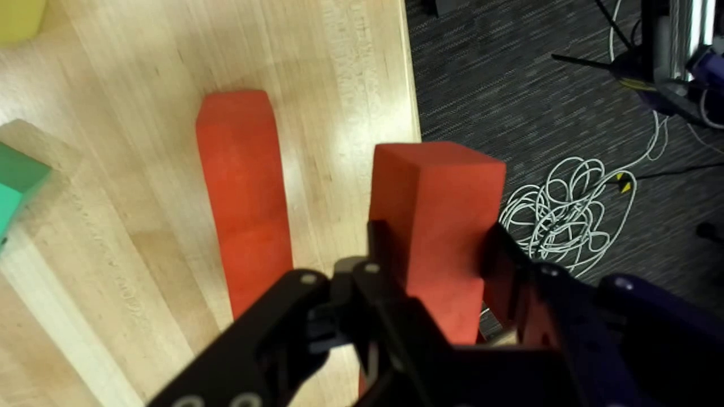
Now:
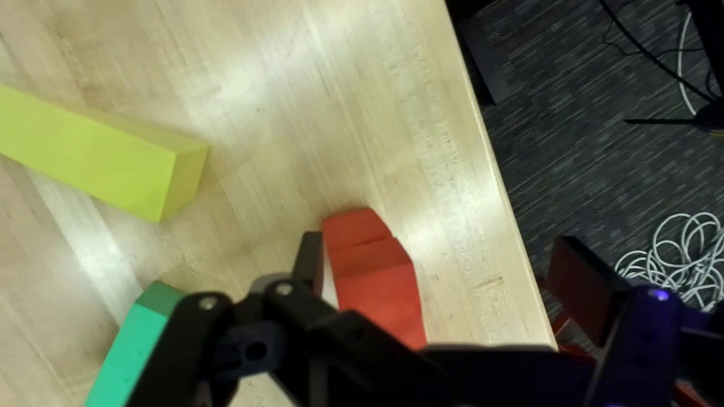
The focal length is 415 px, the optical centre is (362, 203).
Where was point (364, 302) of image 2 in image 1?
[234, 191]
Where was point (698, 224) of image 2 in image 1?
[587, 168]
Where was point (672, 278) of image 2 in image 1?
[553, 212]
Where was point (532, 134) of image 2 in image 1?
[467, 56]
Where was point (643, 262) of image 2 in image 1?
[535, 195]
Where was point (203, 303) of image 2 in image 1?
on the gripper
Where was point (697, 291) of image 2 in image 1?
[569, 226]
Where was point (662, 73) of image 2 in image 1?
[599, 17]
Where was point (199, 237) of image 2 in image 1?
[43, 89]
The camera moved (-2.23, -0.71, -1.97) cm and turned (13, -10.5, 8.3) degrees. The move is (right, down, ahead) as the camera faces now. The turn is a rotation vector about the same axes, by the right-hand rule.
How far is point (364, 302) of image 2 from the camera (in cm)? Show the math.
Match in image 1: (234, 191)
Lens distortion: small
Corrected for the turn = (234, 191) rotated by (-13, 10.5, -8.3) degrees = (318, 298)
Disparity in x = 318 − 364 = -46 px
Pixels from centre = 318 − 362 = -44 px
Depth = (focal length × move right − pixels from centre × move ahead) ÷ disparity = (415 × (-2.23) − (-44) × (-1.97)) ÷ (-46) = (-925.45 − 86.68) ÷ (-46) = -1012.13 ÷ (-46) = 22.0 cm
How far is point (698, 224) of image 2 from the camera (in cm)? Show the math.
Match in image 1: (587, 168)
Lens distortion: small
Corrected for the turn = (587, 168) rotated by (-13, 10.5, -8.3) degrees = (695, 222)
Disparity in x = 695 − 698 = -3 px, too small to triangulate
Depth by eye ≈ 148.0 cm
